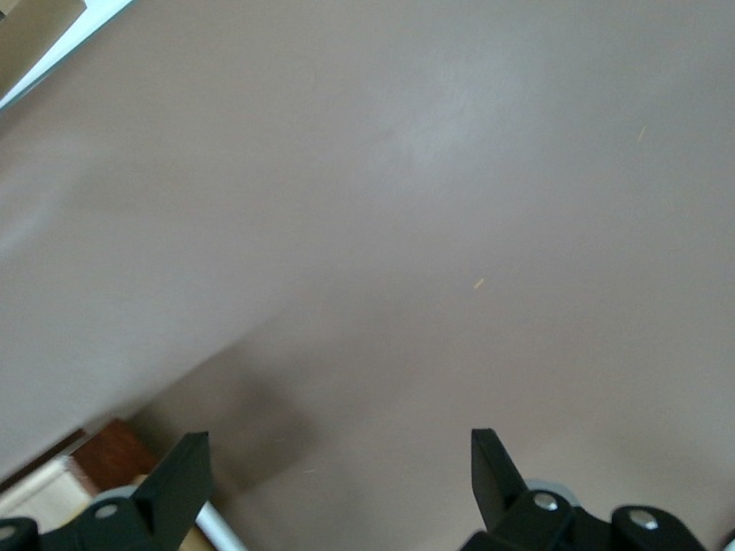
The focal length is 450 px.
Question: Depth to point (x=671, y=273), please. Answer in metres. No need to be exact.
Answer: 0.51 m

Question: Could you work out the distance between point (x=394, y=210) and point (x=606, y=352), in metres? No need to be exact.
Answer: 0.30 m

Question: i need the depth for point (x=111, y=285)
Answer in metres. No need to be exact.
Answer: 0.53 m

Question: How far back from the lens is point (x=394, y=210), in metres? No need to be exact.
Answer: 0.51 m

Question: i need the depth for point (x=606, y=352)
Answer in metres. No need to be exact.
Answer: 0.53 m

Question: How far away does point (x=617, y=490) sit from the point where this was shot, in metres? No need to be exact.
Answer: 0.55 m

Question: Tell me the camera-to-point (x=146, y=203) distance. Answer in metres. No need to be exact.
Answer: 0.51 m

